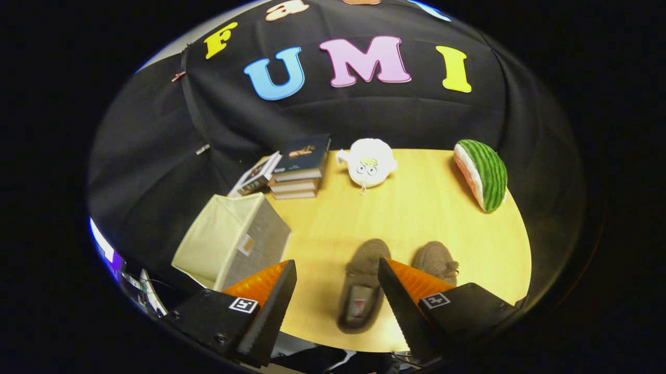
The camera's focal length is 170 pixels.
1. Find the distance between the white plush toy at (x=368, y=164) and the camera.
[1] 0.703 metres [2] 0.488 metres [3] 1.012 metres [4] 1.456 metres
2
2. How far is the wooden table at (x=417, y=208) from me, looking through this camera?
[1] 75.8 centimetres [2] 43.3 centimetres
2
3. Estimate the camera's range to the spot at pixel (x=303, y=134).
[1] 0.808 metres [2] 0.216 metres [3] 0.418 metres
1
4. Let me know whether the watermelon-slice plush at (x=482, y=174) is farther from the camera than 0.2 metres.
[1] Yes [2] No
1
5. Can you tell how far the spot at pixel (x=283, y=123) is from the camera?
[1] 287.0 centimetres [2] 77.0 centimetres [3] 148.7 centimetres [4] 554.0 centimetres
2
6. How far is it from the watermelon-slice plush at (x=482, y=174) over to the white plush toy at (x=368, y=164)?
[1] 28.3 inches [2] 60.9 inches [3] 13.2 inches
3
